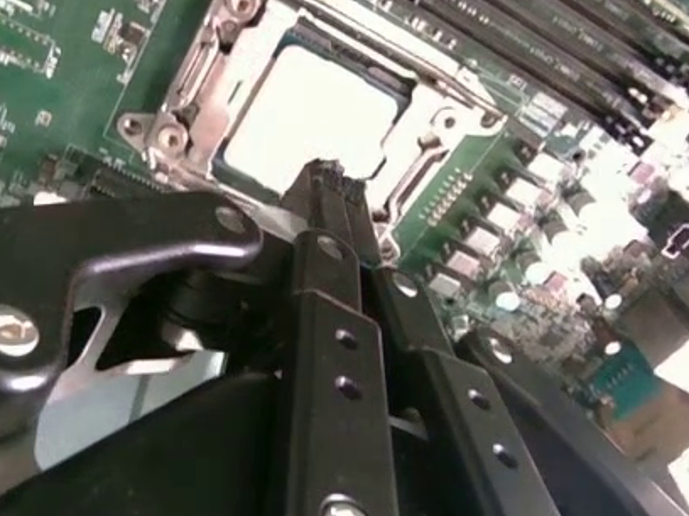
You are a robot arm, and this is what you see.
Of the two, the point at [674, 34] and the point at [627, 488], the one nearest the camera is the point at [627, 488].
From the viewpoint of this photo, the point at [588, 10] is 0.188 metres away.
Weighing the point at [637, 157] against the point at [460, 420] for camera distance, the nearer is the point at [460, 420].
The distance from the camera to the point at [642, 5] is 0.189 metres.
